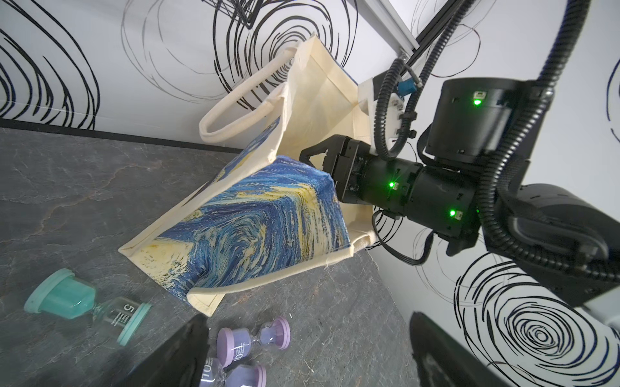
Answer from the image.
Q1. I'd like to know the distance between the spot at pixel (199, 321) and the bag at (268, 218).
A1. 0.160 m

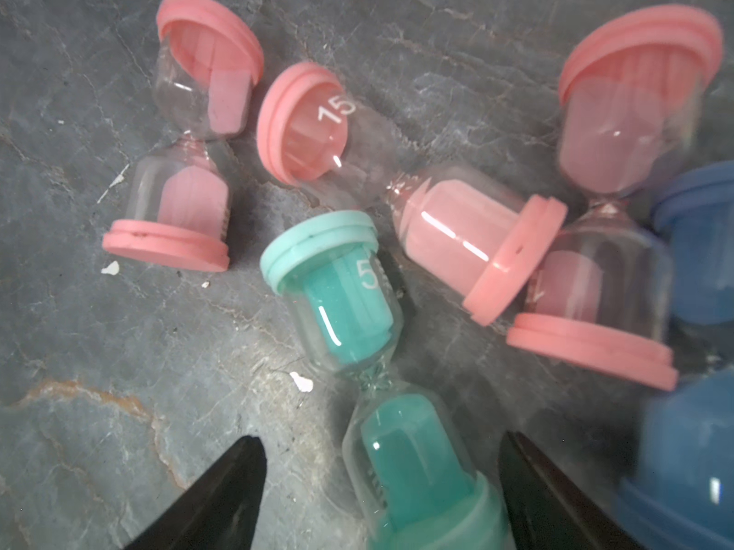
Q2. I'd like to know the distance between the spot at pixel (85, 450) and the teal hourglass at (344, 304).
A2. 0.151 m

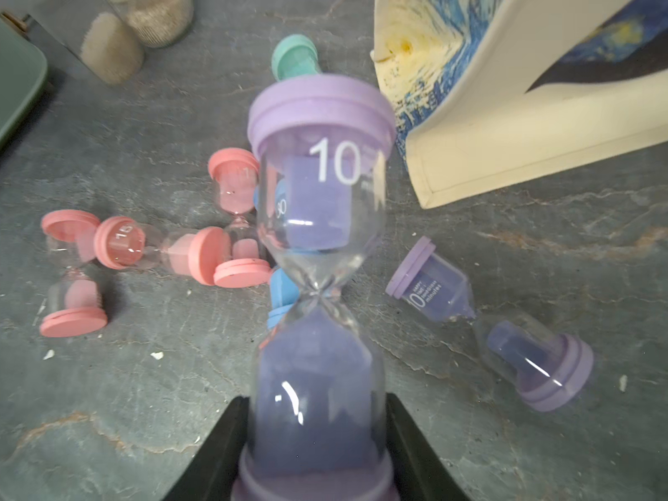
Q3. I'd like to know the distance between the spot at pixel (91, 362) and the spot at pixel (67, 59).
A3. 0.386 m

